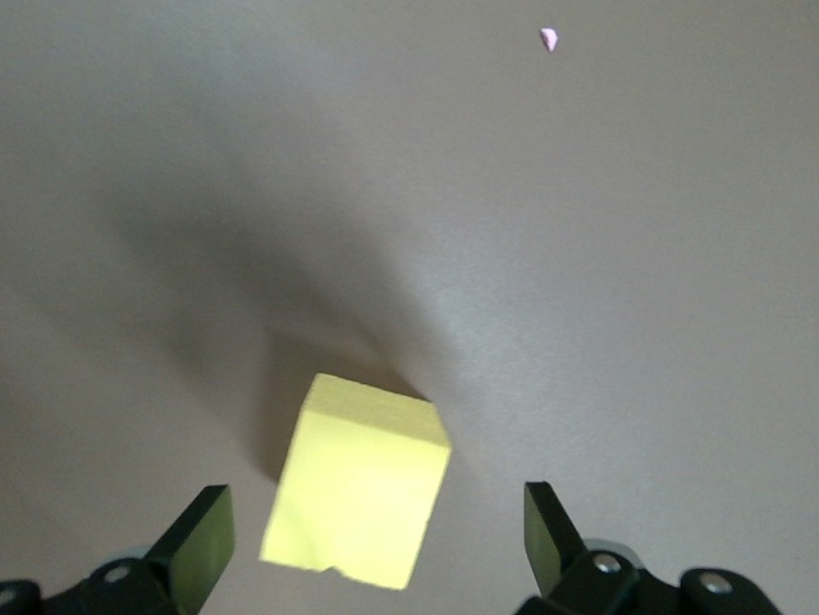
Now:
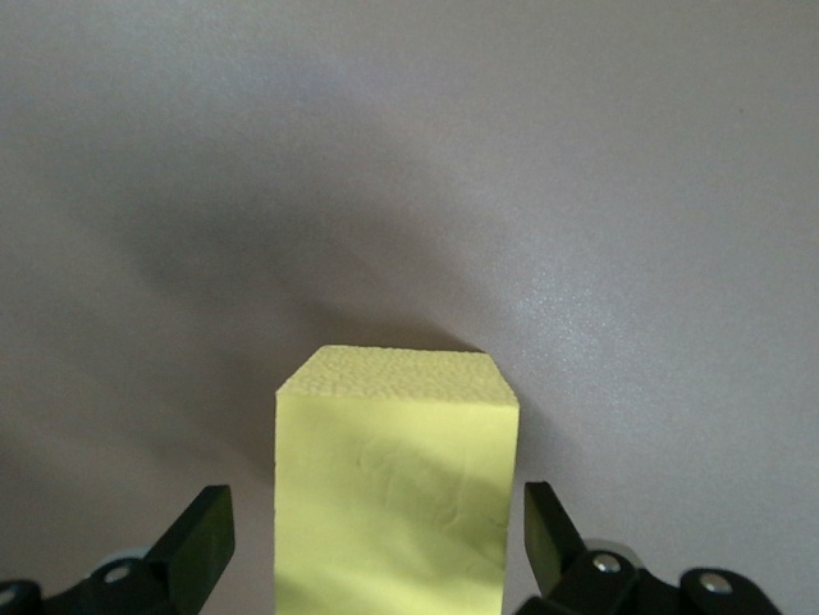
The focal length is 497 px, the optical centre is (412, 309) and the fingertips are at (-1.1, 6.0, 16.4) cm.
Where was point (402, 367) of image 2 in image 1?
[377, 403]
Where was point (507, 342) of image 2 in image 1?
[446, 395]
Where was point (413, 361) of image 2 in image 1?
[384, 400]
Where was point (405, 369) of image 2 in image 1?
[379, 406]
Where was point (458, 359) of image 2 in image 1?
[413, 404]
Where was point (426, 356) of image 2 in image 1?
[392, 397]
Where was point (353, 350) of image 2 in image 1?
[342, 382]
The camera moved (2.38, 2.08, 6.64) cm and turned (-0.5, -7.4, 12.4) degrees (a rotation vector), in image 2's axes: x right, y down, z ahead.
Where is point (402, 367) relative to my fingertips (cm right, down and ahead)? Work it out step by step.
In image 1: (377, 403)
Lens distortion: small
With the camera's turn undone = (377, 403) rotated by (0.5, 7.4, -12.4) degrees = (461, 397)
Parallax in x = 461 - 402 = 59 px
Pixels from centre = 461 - 412 = 49 px
Depth = (focal length × move right - pixels from centre × move ahead) / parallax = (497 × 2.38 - 49 × 6.64) / 59 = (1182.86 - 325.36) / 59 = 857.5 / 59 = 14.5 cm
Right of the camera = (x - centre x) × depth / focal length = (402 - 412) × 14.5 / 497 = -0.3 cm
Down from the camera = (y - centre y) × depth / focal length = (367 - 309) × 14.5 / 497 = 1.7 cm
From the fingertips = (right, down, depth) - fingertips = (-0.3, 1.7, 14.5) - (-1.1, 6.0, 16.4) = (0.8, -4.3, -1.9) cm
Is that point where the fingertips would close? no
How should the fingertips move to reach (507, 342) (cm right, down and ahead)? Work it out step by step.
In image 1: (446, 395)
Lens distortion: small
With the camera's turn undone = (446, 395) rotated by (0.5, 7.4, -12.4) degrees = (529, 376)
Parallax in y = 376 - 342 = 34 px
Pixels from centre = 376 - 309 = 67 px
Depth = (focal length × move down - pixels from centre × move ahead) / parallax = (497 × 2.08 - 67 × 6.64) / 34 = (1033.76 - 444.88) / 34 = 588.88 / 34 = 17.3 cm
Right of the camera = (x - centre x) × depth / focal length = (507 - 412) × 17.3 / 497 = 3.3 cm
Down from the camera = (y - centre y) × depth / focal length = (342 - 309) × 17.3 / 497 = 1.1 cm
From the fingertips = (right, down, depth) - fingertips = (3.3, 1.1, 17.3) - (-1.1, 6.0, 16.4) = (4.4, -4.9, 0.9) cm
Is that point where the fingertips would close? no
